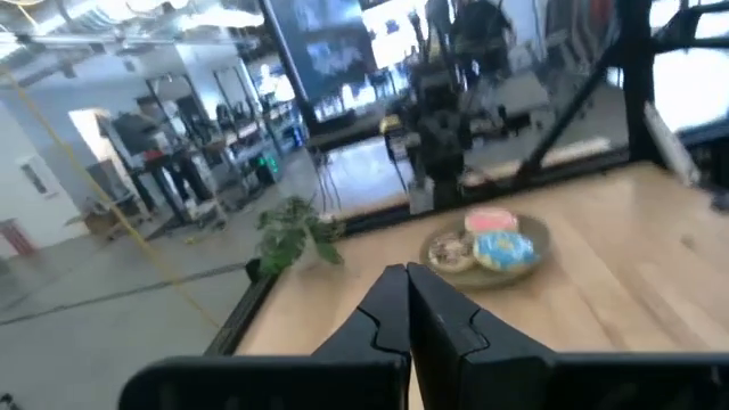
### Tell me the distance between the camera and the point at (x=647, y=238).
18.7 inches.

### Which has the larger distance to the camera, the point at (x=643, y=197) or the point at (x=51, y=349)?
The point at (x=51, y=349).

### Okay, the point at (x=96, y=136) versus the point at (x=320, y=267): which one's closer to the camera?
The point at (x=320, y=267).

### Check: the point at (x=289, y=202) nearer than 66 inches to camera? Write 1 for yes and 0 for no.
1

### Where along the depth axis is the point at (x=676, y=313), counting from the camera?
14.4 inches.

